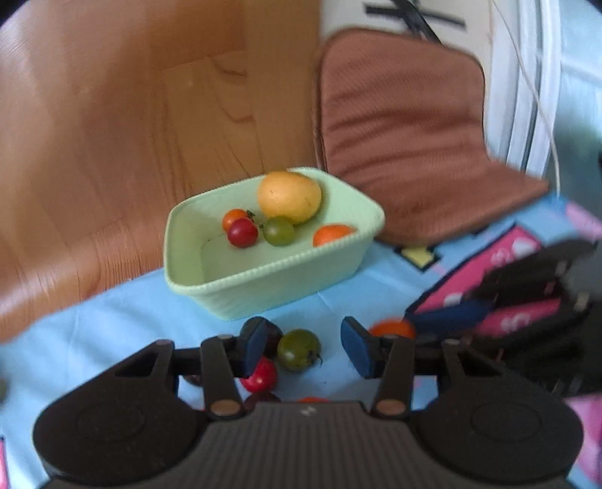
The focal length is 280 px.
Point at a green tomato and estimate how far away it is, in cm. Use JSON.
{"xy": [299, 350], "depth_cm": 16.0}
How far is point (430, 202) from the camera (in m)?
0.295
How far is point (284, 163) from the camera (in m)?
0.332
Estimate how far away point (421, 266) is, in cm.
23.2
